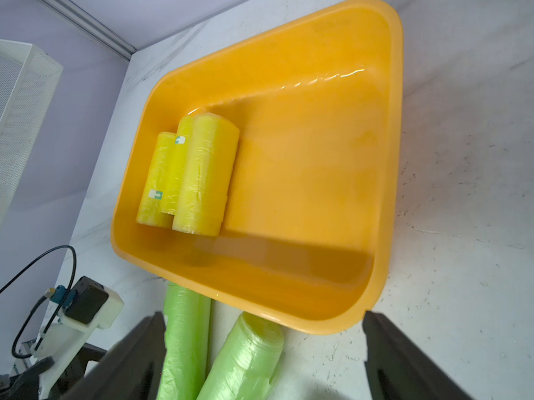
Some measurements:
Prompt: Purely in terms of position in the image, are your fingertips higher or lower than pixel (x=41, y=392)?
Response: higher

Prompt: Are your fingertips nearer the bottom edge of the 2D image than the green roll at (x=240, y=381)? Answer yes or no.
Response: no

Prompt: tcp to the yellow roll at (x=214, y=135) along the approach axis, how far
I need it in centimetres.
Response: about 24.0 centimetres

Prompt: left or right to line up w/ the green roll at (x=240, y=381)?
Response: left

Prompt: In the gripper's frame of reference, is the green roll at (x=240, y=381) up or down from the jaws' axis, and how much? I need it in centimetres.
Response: 14.4 centimetres down

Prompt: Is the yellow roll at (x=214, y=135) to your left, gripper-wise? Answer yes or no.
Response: yes

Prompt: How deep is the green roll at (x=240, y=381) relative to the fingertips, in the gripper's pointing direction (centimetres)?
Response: about 5.9 centimetres

